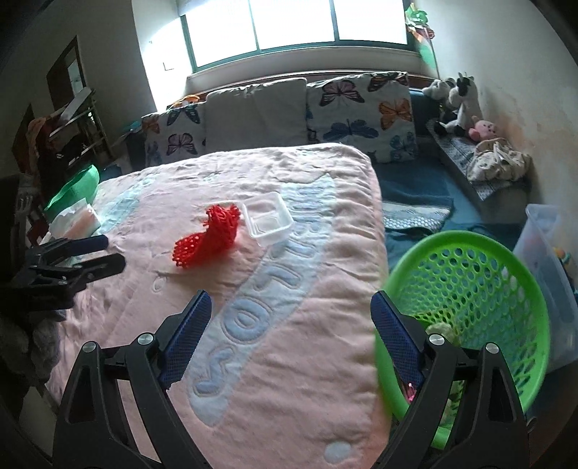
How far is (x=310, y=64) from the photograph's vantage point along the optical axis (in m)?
1.408

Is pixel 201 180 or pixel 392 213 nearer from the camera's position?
pixel 201 180

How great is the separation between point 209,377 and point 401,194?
85.5 centimetres

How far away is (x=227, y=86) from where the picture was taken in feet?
4.726

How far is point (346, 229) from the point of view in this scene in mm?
288

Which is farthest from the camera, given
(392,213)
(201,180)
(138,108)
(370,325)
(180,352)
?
(138,108)

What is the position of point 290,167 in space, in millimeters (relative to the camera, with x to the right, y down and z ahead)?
(-1, -131, 436)

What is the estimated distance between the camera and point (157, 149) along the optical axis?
3.779 feet

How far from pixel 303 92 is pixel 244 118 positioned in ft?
1.087

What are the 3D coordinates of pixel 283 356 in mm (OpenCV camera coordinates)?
(-7, 116, 184)

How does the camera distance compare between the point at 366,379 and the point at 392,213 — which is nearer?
the point at 366,379

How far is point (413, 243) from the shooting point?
2.005 feet

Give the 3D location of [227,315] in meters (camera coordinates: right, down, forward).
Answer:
(-0.069, 0.090, 0.225)

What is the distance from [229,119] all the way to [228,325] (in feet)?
3.692

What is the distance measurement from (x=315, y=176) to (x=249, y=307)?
0.875ft

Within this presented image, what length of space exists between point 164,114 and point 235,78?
83.8 centimetres

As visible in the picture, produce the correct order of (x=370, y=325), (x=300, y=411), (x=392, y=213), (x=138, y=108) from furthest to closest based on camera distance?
(x=138, y=108) > (x=392, y=213) > (x=370, y=325) > (x=300, y=411)

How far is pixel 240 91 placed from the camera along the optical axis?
39.36 inches

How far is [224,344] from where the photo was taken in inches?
7.86

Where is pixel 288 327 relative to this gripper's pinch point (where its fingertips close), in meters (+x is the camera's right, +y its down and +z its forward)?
(-0.003, 0.057, 0.077)

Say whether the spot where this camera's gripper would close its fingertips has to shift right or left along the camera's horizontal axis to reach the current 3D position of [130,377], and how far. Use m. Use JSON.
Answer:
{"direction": "left", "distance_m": 0.054}

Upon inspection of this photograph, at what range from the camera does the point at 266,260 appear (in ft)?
0.901

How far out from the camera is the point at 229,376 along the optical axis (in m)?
0.174

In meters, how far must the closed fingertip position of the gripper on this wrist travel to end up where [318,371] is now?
0.098

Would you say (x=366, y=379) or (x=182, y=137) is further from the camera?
(x=182, y=137)

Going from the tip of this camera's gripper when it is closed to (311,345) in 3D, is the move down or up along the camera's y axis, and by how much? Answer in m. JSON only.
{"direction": "down", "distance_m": 0.069}

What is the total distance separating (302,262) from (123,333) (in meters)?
0.260
